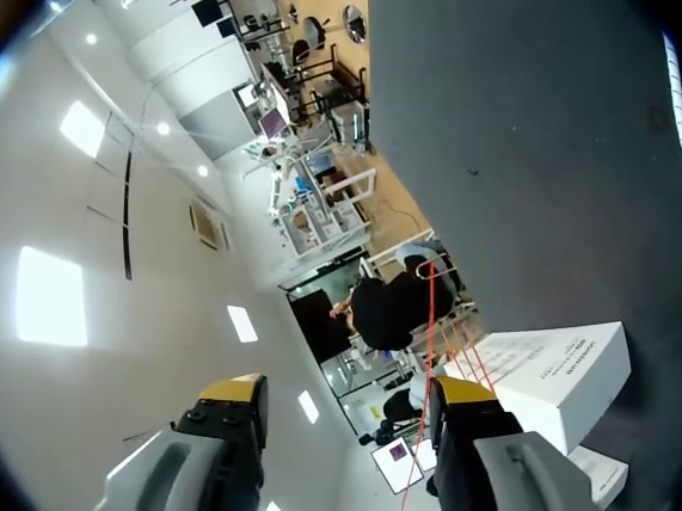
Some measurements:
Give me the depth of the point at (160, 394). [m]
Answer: 1.38
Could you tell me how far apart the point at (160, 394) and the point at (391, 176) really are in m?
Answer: 2.99
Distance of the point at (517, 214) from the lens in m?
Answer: 0.22
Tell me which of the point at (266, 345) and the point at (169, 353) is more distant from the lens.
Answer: point at (266, 345)
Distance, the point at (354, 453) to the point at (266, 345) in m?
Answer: 3.10
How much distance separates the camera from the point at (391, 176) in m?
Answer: 2.56
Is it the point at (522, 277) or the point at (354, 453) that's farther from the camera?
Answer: point at (354, 453)
